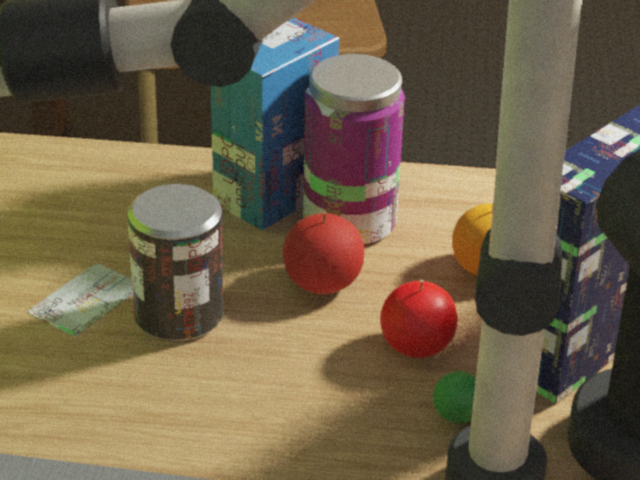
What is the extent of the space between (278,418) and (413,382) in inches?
4.53

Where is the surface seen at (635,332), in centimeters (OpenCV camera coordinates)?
(22.1, 6.5, 108.6)

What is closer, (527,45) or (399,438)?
(527,45)

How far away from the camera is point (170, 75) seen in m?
3.441

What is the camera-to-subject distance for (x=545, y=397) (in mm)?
1217

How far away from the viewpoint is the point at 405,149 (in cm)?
321.3

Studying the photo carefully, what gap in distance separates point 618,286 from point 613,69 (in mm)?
2384

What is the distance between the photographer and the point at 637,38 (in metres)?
3.632

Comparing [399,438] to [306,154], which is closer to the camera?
[399,438]

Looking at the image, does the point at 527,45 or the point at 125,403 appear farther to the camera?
the point at 125,403

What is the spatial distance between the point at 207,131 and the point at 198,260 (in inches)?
80.84

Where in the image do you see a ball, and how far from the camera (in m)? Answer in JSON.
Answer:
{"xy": [455, 396], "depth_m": 1.167}

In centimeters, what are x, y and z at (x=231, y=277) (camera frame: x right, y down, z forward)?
(-7.6, 3.2, 133.6)

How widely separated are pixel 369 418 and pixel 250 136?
29.0 centimetres

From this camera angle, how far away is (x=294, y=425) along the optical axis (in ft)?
3.890

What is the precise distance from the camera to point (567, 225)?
3.684 ft

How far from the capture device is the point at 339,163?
1322 millimetres

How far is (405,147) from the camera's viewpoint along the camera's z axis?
126.76 inches

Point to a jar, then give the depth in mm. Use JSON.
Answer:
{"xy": [354, 142], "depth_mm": 1307}
